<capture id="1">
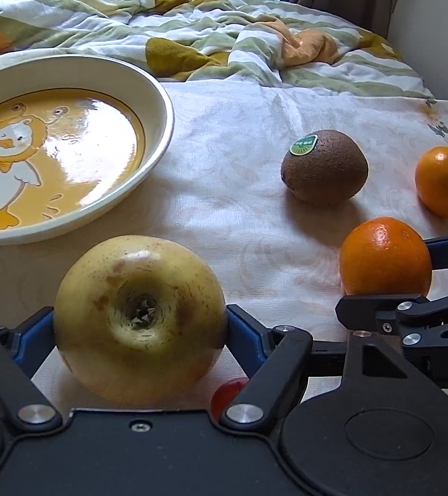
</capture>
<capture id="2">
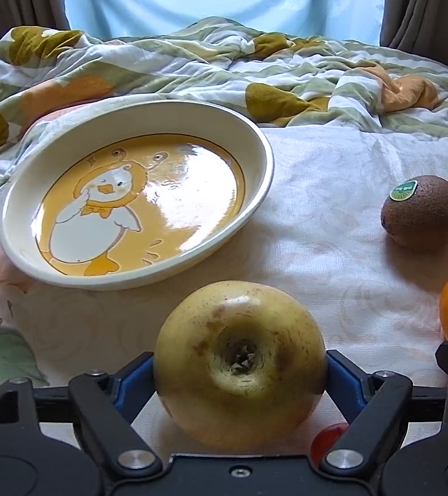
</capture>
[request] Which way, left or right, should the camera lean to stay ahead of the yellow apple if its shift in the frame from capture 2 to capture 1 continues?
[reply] left
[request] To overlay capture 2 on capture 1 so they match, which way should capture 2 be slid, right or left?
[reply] left
